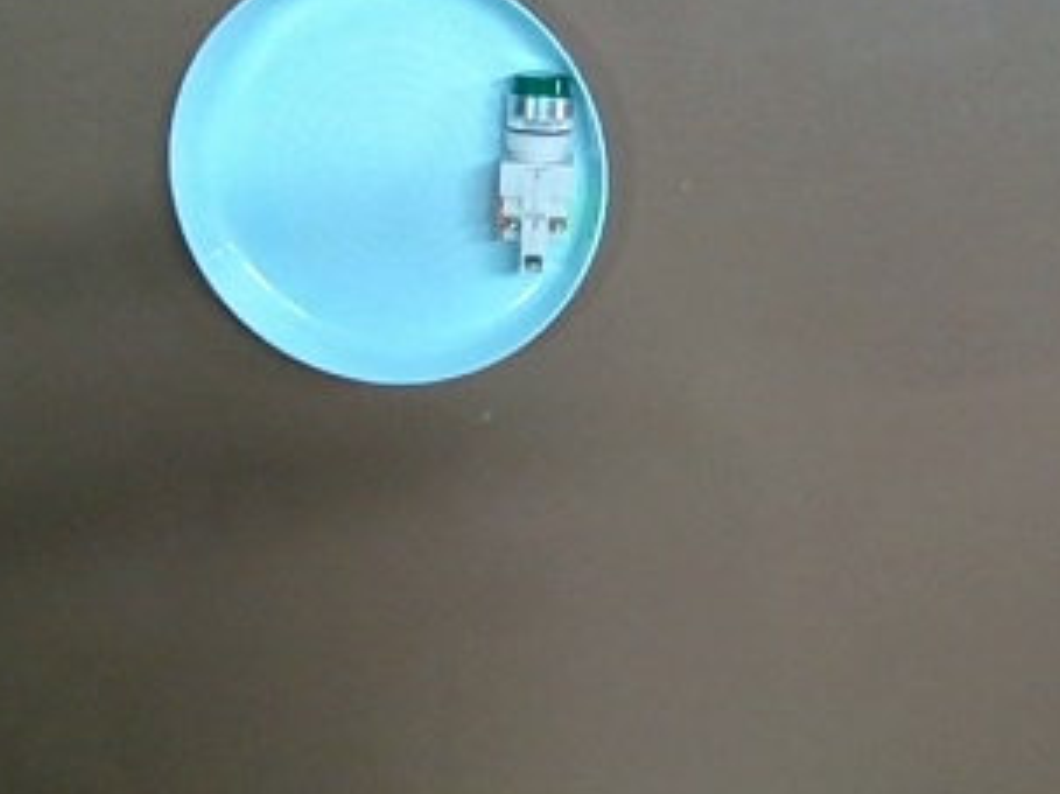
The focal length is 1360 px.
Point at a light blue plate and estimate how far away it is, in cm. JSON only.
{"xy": [337, 124], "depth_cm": 58.1}
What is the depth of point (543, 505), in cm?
63.9
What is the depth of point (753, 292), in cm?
60.7
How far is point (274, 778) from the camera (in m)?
0.685
